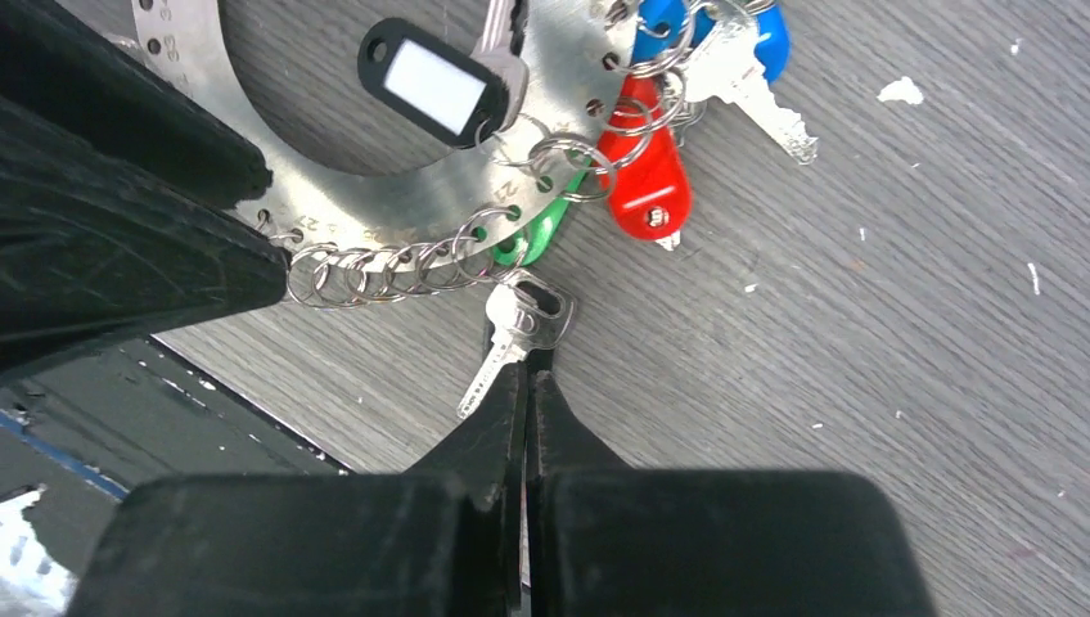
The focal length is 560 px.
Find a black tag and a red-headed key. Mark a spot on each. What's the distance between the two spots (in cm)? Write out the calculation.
Black tag: at (418, 73), depth ≈ 14.6 cm
Red-headed key: at (648, 202), depth ≈ 15.0 cm
Gap in the image plane ≈ 7.0 cm
Depth gap = 15.0 - 14.6 = 0.4 cm
Straight-line distance = √(gap in the image plane² + depth gap²) = √(7.0² + 0.4²) = 7.0 cm
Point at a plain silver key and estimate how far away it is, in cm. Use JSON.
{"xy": [531, 328], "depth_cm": 16.7}
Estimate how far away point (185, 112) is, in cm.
10.7
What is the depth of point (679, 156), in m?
0.153
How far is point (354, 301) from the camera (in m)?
0.172
